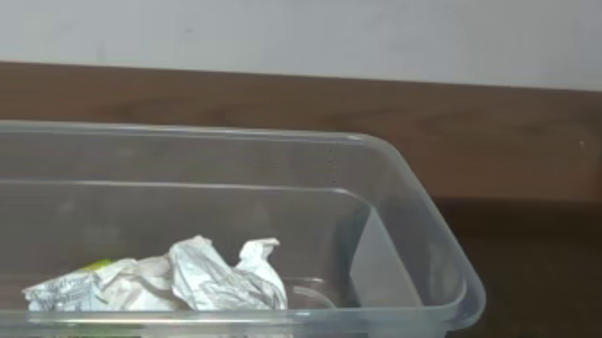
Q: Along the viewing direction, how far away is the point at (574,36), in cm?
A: 67.4 cm.
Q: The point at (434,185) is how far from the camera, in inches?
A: 18.9 in.
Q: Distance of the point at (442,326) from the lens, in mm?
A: 209 mm.
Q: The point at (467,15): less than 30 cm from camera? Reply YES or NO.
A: NO.
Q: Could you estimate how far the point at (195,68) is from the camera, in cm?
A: 60.9 cm.
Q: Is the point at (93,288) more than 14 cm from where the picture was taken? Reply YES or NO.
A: YES.
